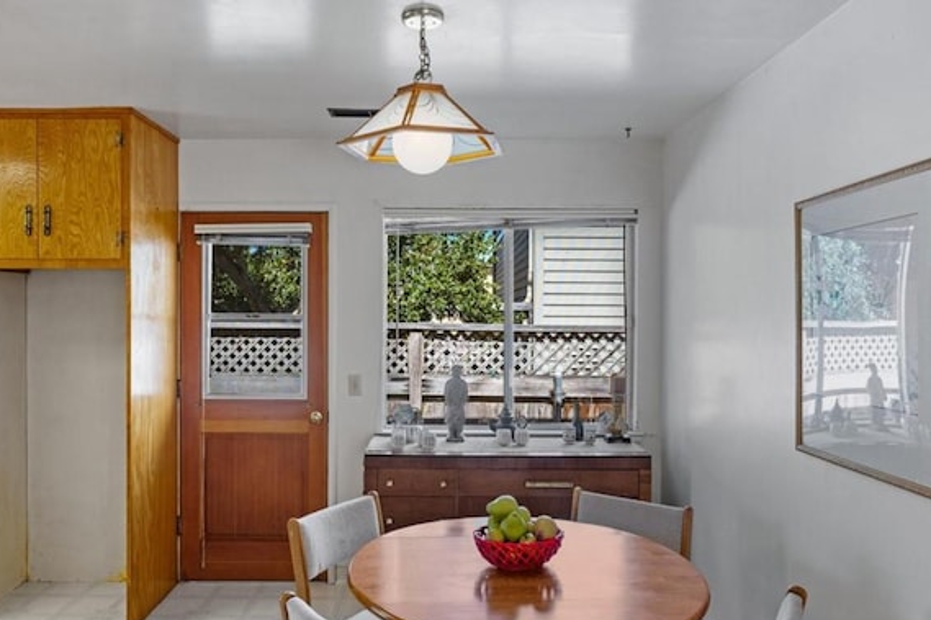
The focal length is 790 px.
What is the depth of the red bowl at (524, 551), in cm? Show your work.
Opposite edges: (474, 542), (561, 546)
True size ~ 23.3 cm
Apparent size = sqrt((561 - 474)**2 + (546 - 542)**2) = 87 px
Depth = focal length * true size / apparent size = 790 * 23.3 / 87 = 211.6 cm
